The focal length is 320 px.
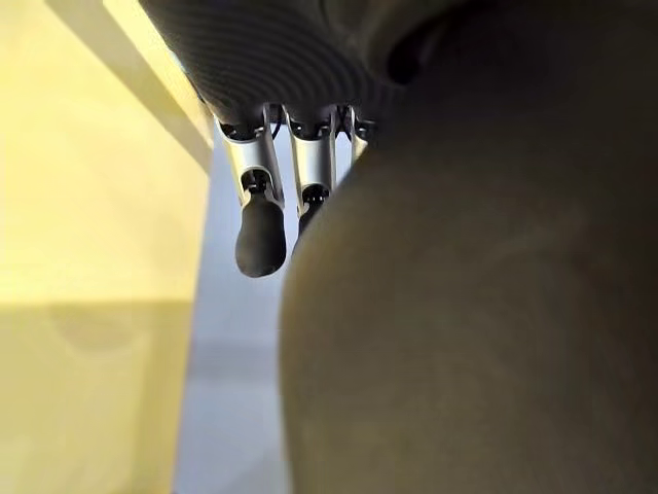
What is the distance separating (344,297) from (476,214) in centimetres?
2.7

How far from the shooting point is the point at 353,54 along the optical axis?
6.4 cm

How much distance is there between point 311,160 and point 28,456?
274 millimetres

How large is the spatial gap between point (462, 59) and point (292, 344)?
64 millimetres

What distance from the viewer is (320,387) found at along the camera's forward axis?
0.064 meters

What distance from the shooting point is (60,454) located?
238 millimetres

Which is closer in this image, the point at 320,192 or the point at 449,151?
the point at 449,151

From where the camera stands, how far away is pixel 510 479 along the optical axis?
0.045 meters

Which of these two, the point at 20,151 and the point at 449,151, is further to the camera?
the point at 20,151

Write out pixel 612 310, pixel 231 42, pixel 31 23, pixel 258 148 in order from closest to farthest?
pixel 612 310
pixel 231 42
pixel 258 148
pixel 31 23

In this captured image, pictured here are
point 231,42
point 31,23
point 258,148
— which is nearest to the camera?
point 231,42

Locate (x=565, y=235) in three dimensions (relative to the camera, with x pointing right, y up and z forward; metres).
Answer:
(0.033, 0.004, 0.046)

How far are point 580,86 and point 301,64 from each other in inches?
2.05

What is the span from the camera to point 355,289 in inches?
2.38

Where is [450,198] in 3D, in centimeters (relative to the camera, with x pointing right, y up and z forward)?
(1.9, 1.1, 5.2)

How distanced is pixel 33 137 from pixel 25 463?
214 mm

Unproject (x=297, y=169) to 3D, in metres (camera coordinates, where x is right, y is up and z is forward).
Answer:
(-0.016, 0.039, 0.130)

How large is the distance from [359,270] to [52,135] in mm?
259

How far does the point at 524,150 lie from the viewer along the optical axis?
50 mm

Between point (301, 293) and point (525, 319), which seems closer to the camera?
point (525, 319)

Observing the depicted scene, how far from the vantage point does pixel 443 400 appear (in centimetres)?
5.1

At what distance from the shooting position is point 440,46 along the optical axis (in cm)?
6.1

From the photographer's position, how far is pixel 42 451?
0.223 meters
